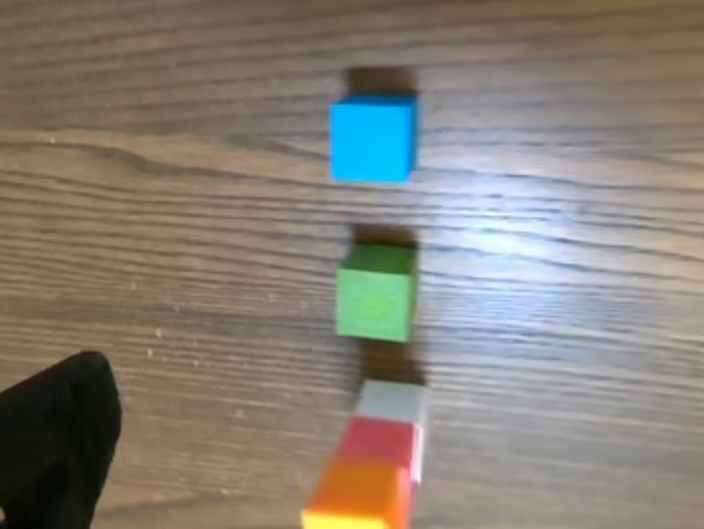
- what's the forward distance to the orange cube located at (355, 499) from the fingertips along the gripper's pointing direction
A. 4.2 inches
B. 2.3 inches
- B
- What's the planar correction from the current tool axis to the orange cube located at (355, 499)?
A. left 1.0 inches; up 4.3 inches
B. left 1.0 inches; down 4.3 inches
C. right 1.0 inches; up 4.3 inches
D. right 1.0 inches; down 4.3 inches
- B
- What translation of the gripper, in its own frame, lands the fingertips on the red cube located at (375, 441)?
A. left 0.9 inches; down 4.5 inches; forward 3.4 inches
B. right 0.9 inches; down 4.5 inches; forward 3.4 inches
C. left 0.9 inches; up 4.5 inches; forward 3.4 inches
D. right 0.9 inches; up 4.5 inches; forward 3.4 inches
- A
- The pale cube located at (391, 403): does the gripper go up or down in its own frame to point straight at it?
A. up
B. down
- B
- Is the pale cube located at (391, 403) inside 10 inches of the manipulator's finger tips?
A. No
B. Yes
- B
